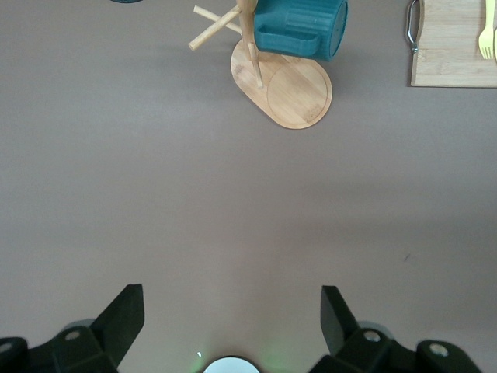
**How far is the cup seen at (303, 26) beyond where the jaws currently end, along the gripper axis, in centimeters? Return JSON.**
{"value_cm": 20.3}

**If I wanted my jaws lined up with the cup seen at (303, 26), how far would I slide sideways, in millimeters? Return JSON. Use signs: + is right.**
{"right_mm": 70}

